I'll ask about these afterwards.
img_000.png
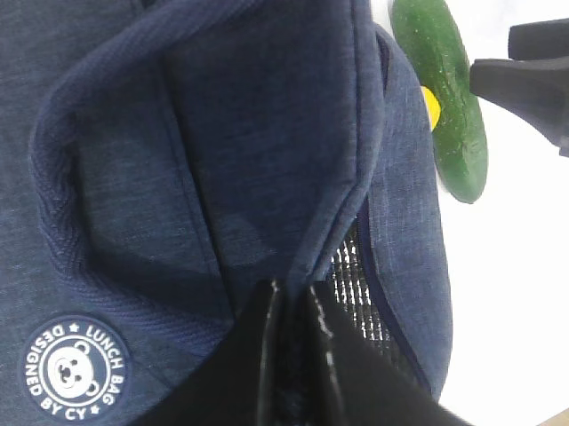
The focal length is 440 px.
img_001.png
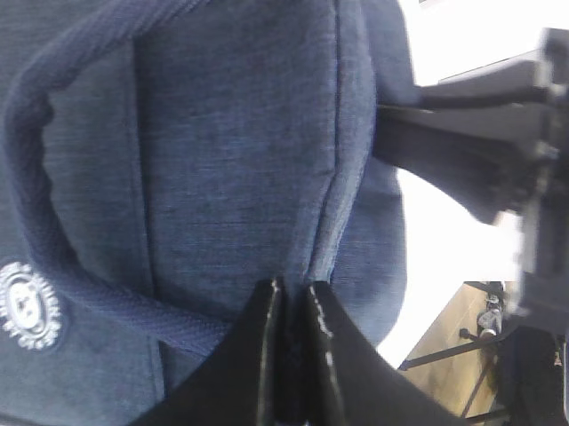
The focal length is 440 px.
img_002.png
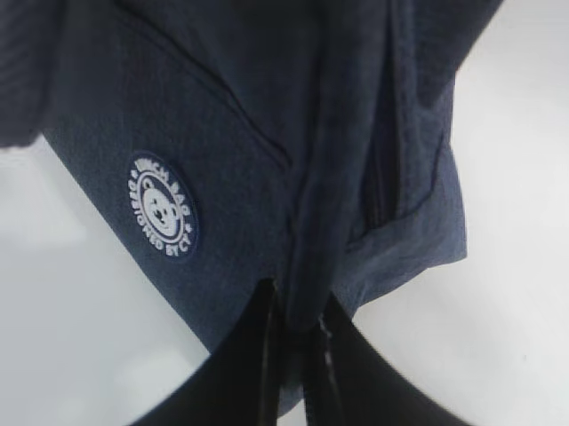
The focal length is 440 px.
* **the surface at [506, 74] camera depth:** 291 millimetres
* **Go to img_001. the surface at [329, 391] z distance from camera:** 70 millimetres
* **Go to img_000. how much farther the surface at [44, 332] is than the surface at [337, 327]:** 43 millimetres
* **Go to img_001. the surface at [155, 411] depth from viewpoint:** 64 millimetres
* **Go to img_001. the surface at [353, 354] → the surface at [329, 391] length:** 13 millimetres
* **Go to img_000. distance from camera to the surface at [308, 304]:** 102 millimetres
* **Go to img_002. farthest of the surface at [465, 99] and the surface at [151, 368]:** The surface at [465, 99]
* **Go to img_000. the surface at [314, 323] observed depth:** 93 millimetres
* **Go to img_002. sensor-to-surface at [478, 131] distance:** 277 millimetres
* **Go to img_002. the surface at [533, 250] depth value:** 251 millimetres
